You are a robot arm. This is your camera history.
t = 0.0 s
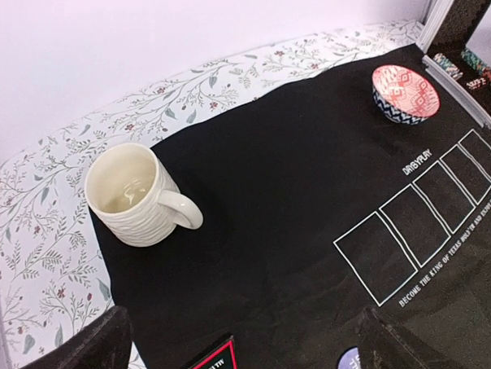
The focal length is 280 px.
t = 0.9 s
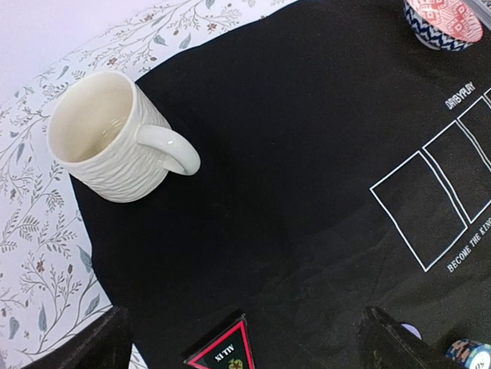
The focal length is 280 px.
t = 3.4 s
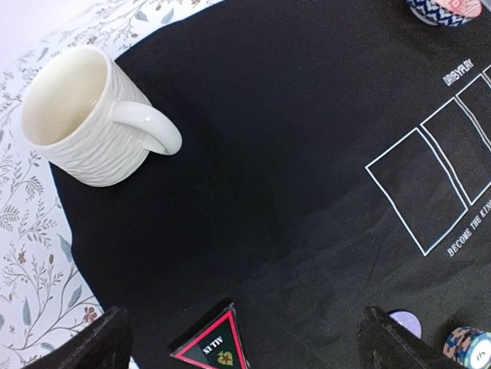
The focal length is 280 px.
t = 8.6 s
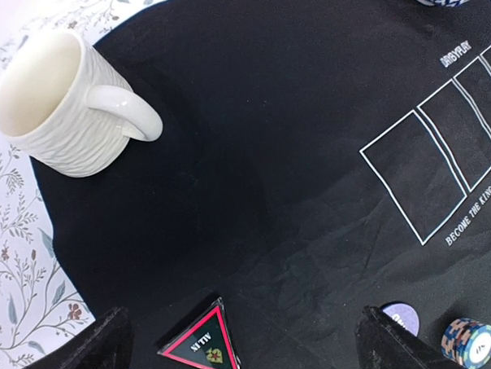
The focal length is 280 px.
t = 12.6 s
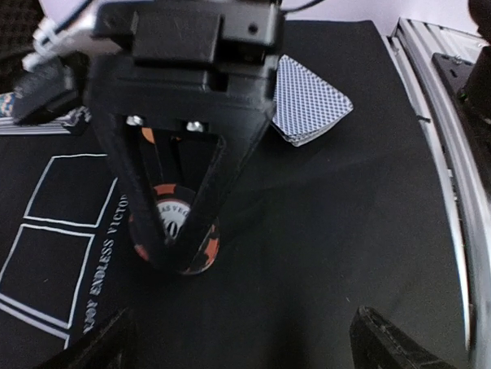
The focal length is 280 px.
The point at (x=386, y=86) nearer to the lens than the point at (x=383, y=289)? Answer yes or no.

No

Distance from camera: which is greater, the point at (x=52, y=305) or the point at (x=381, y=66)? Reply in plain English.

As for the point at (x=52, y=305) and the point at (x=381, y=66), the farther away is the point at (x=381, y=66).

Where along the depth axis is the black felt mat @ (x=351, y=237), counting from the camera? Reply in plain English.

Along the camera's viewing axis, the black felt mat @ (x=351, y=237) is 16.3 cm out.

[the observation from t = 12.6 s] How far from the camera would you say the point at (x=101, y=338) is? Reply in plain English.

The estimated depth of the point at (x=101, y=338) from the camera is 6.8 cm.

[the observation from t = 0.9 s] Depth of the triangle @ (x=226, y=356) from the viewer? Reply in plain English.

Measured from the camera, the triangle @ (x=226, y=356) is 19.5 cm away.

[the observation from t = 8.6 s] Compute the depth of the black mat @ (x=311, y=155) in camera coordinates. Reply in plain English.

Along the camera's viewing axis, the black mat @ (x=311, y=155) is 20.9 cm out.

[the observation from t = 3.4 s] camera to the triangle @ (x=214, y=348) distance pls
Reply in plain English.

Along the camera's viewing axis, the triangle @ (x=214, y=348) is 18.6 cm out.

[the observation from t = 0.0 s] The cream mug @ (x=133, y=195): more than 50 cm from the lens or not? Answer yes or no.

No

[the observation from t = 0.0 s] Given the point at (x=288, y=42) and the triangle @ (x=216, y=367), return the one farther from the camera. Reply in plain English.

Seen from the camera, of the point at (x=288, y=42) and the triangle @ (x=216, y=367) the further one is the point at (x=288, y=42).

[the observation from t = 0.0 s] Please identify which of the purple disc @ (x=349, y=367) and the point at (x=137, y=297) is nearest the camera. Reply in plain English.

The nearer to the camera, of the purple disc @ (x=349, y=367) and the point at (x=137, y=297), is the purple disc @ (x=349, y=367).

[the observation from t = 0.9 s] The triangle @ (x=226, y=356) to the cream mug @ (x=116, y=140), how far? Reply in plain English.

The actual distance between the triangle @ (x=226, y=356) and the cream mug @ (x=116, y=140) is close to 18.7 cm.

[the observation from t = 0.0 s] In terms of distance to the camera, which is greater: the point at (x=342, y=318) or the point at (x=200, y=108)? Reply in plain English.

Of the point at (x=342, y=318) and the point at (x=200, y=108), the camera is farther from the point at (x=200, y=108).

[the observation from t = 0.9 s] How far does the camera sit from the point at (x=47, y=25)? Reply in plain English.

By my estimate, the point at (x=47, y=25) is 28.4 cm from the camera.

